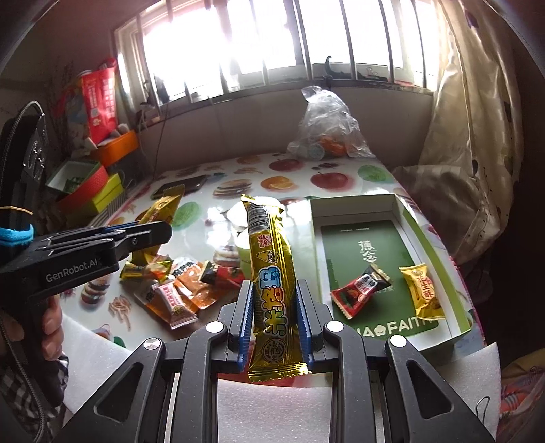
Checking: how far is the red packet near 361,289 from my camera right now? Tell me briefly. 20.5 centimeters from the camera.
Work out how far the red packet near 361,289 is from pixel 241,173. Tell me briefly. roughly 43.4 centimeters
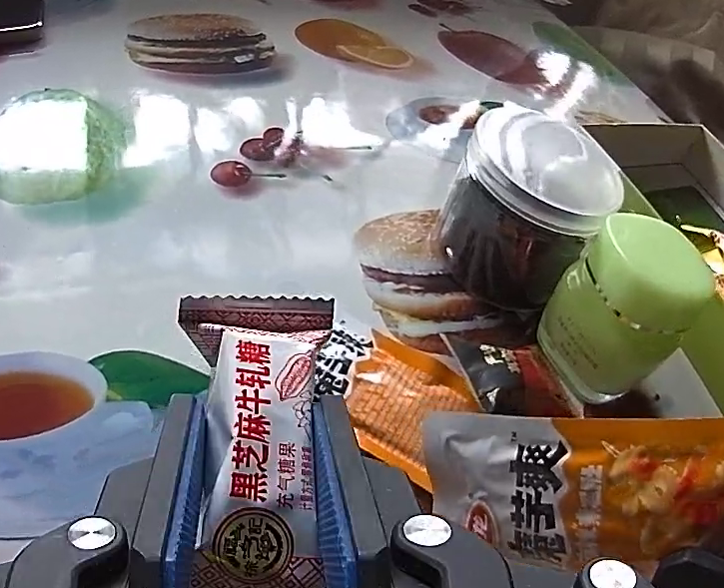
Checking: how far is pixel 1,21 from my camera right now? Tell me briefly. 29.9 centimeters from the camera.
Work out how far pixel 1,21 is from pixel 567,127. Tell me briefly. roughly 32.5 centimeters
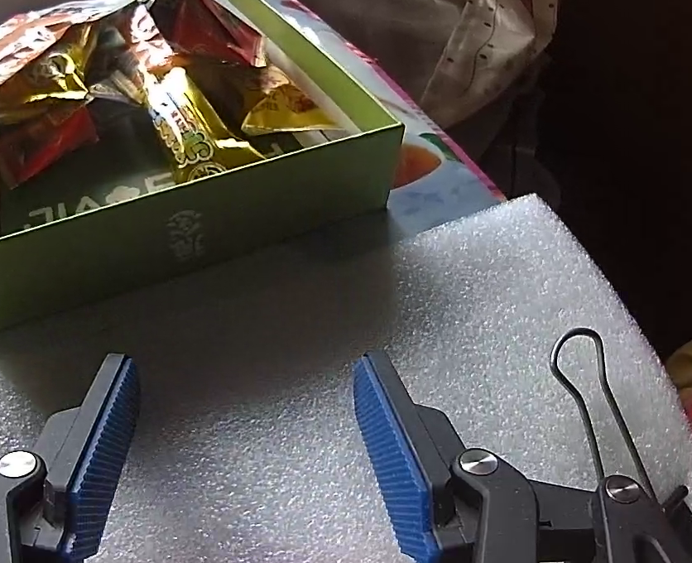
Checking: how far is the white foam sheet near 286,498 from my camera right now? Tell me briefly. 11.4 centimeters from the camera.
Work out how far the green cardboard box near 162,249 is from the white foam sheet near 286,498. Tell me briefly. roughly 7.7 centimeters
